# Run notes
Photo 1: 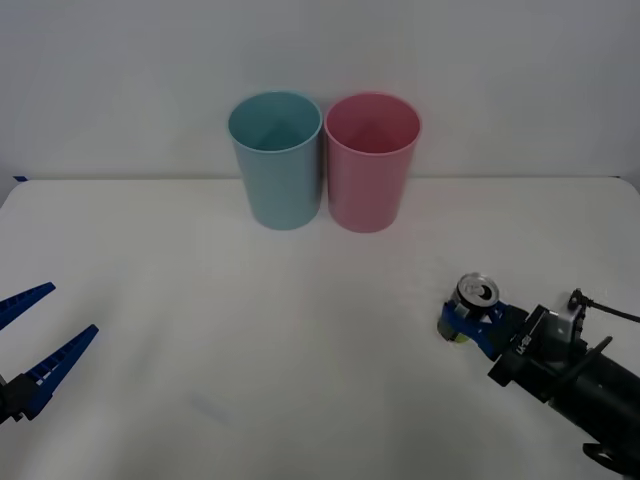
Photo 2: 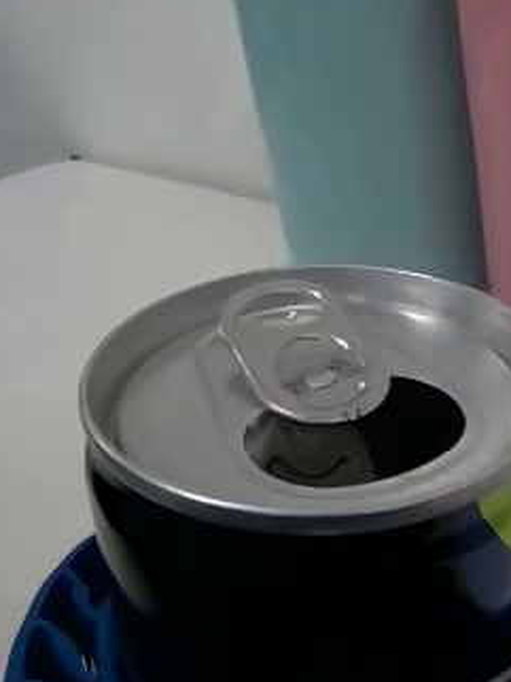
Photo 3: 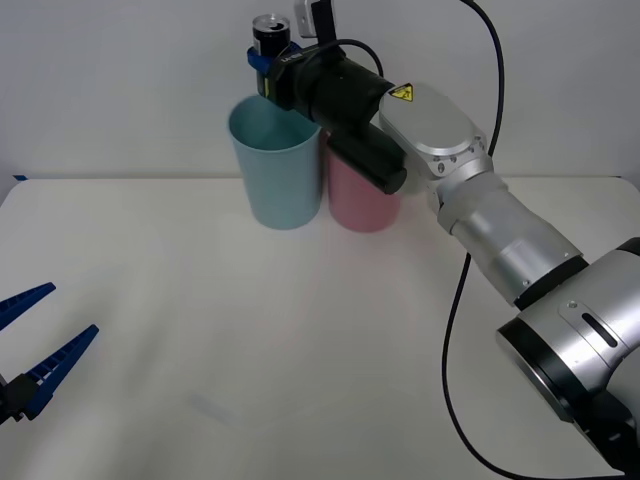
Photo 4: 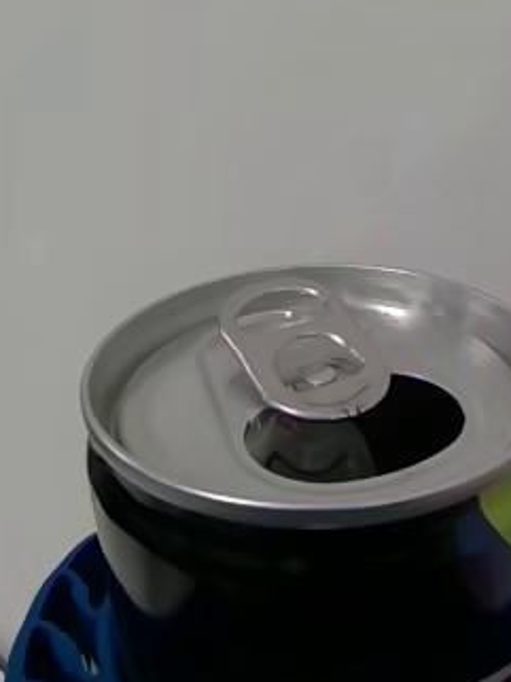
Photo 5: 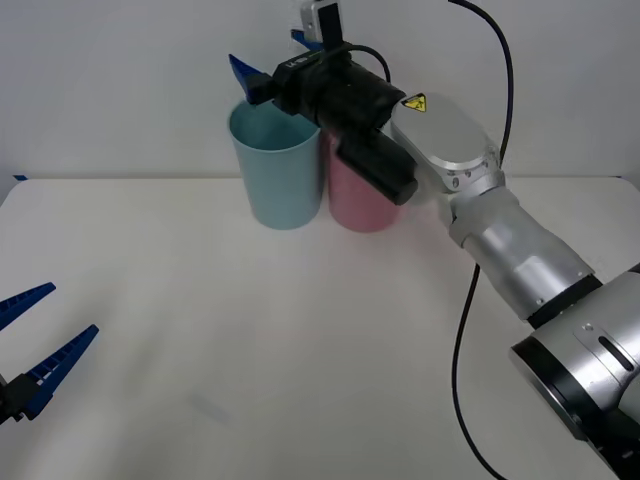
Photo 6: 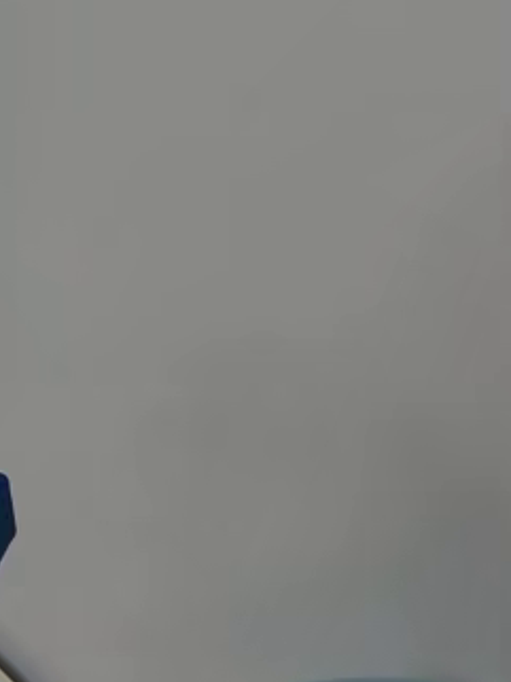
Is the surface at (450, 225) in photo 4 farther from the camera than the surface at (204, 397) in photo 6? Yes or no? no
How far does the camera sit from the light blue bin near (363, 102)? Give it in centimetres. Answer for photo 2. 41.8 centimetres
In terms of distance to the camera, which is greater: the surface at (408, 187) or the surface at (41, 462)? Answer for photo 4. the surface at (41, 462)
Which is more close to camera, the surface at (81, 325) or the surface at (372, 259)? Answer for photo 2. the surface at (372, 259)
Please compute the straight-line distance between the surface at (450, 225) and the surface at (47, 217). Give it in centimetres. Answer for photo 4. 17.6 centimetres
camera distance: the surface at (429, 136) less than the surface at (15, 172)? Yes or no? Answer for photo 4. yes
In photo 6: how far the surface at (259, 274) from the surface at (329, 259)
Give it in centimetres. 3.2 centimetres
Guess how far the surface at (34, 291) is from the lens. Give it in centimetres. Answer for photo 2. 67.2 centimetres
